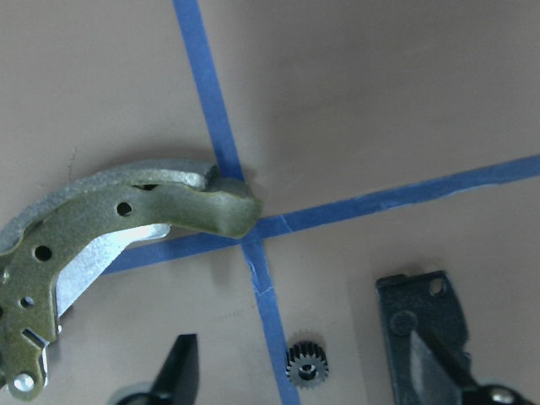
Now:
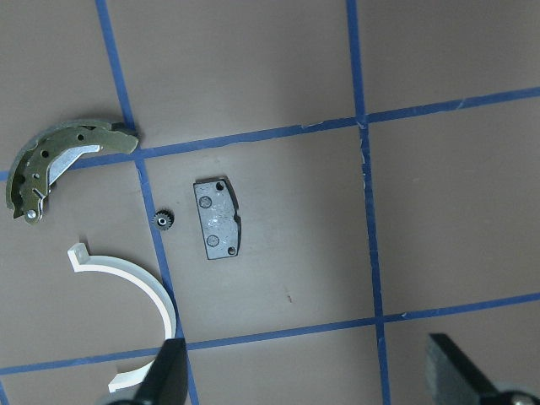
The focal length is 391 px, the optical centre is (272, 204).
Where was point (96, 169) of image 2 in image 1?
[158, 269]
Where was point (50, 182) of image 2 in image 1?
[60, 311]
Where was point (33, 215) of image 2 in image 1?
[27, 384]
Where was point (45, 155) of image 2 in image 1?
[43, 256]
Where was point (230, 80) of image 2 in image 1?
[464, 47]
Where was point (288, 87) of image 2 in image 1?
out of view
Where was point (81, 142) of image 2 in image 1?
[126, 219]
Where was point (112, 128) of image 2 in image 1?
[206, 186]
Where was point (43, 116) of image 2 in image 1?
[34, 166]
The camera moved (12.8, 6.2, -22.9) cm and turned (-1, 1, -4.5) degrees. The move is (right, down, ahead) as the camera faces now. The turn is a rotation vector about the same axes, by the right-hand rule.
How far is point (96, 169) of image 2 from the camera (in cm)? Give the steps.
Same point in image 1: (158, 269)
Lens distortion: small
Without the rotation = (158, 269) rotated by (1, -1, 4.5) degrees = (146, 253)
Disparity in y = 253 − 169 = 84 px
Pixels from centre = 253 − 204 = 49 px
Depth = (focal length × move down − pixels from centre × move ahead) / disparity = (391 × 6.2 − 49 × (-22.9)) / 84 = (2424.2 − (-1122.1)) / 84 = 3546.3 / 84 = 42.2 cm
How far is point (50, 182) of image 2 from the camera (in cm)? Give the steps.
Same point in image 1: (60, 311)
Lens distortion: small
Without the rotation = (60, 311) rotated by (1, -1, 4.5) degrees = (44, 287)
Disparity in y = 287 − 182 = 105 px
Pixels from centre = 287 − 204 = 83 px
Depth = (focal length × move down − pixels from centre × move ahead) / disparity = (391 × 6.2 − 83 × (-22.9)) / 105 = (2424.2 − (-1900.7)) / 105 = 4324.9 / 105 = 41.2 cm
